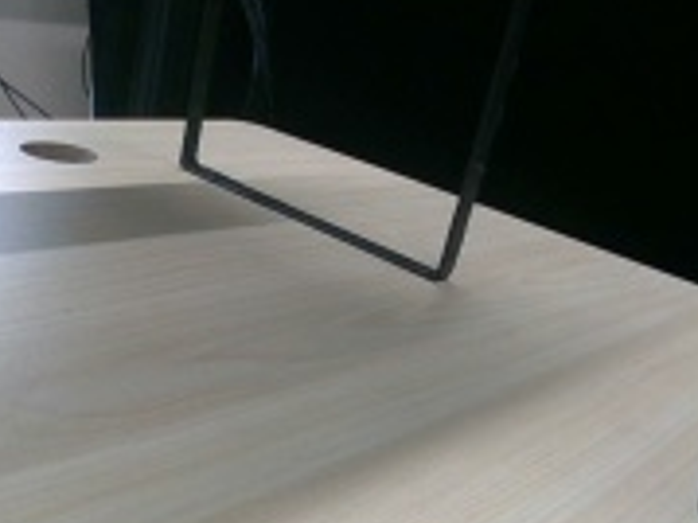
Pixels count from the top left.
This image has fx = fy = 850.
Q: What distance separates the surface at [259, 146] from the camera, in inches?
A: 29.4 in.
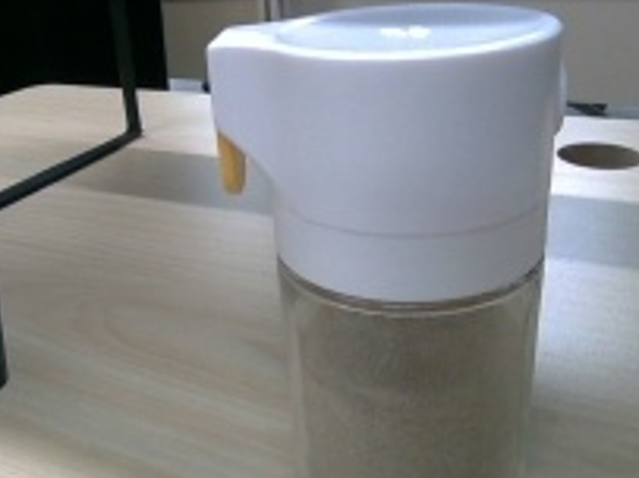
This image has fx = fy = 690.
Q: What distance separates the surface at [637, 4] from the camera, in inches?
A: 58.6 in.
